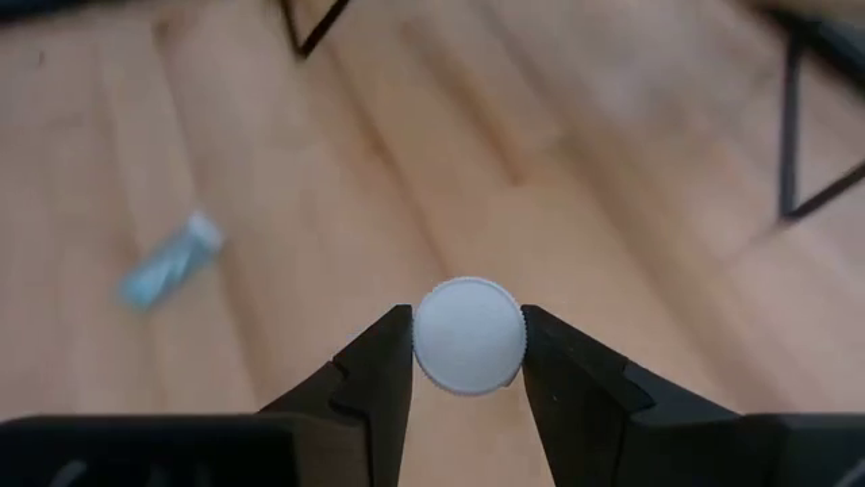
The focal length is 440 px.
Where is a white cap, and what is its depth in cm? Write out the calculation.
Location: (469, 322)
Edges: (469, 277), (469, 394)
Apparent span = 394 - 277 = 117 px
Physical span ~ 2.5 cm
Distance = focal length * physical span / apparent span = 440 * 2.5 / 117 = 9.4 cm
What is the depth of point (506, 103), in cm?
35.5
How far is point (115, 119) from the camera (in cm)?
34.1
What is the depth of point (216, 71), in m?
0.366
